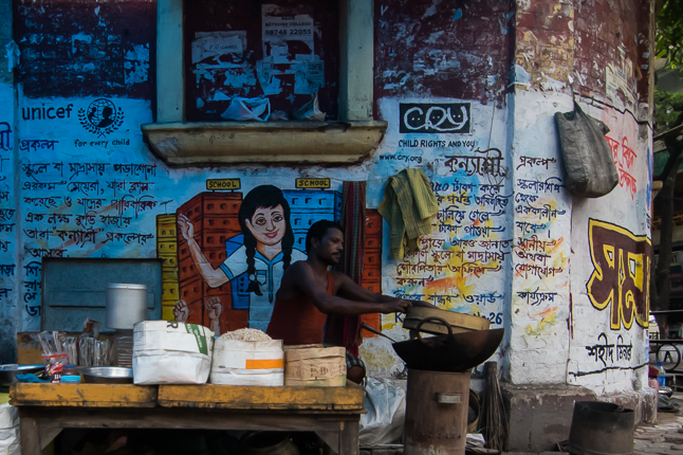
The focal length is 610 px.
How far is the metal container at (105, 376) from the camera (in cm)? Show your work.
Edges: (78, 372), (132, 372)
Real size ≈ 31.6 cm
Size in the image = 132 - 78 = 54 px
Depth = focal length · real size / size in the image = 610 · 31.6 / 54 = 357.0 cm
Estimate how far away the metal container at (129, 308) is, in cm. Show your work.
Edges: (126, 283), (126, 329)
Real size ≈ 30.0 cm
Size in the image = 329 - 283 = 46 px
Depth = focal length · real size / size in the image = 610 · 30.0 / 46 = 397.8 cm
